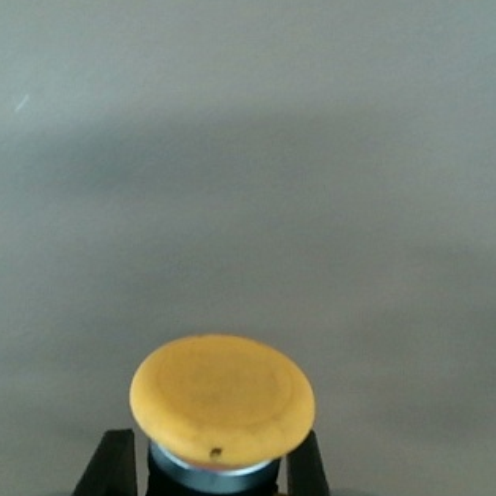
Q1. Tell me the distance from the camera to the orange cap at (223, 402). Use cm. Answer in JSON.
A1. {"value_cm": 13.0}

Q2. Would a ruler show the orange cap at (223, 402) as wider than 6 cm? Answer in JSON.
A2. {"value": false}

